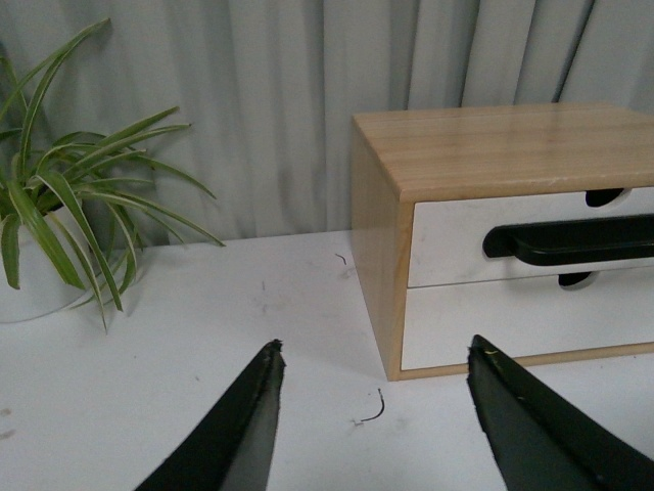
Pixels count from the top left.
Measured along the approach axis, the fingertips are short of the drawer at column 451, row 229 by 208 mm.
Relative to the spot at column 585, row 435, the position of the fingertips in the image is higher.
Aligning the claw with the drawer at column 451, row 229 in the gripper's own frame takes 89 mm to the right and 76 mm down.
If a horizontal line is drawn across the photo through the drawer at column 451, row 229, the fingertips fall below it.
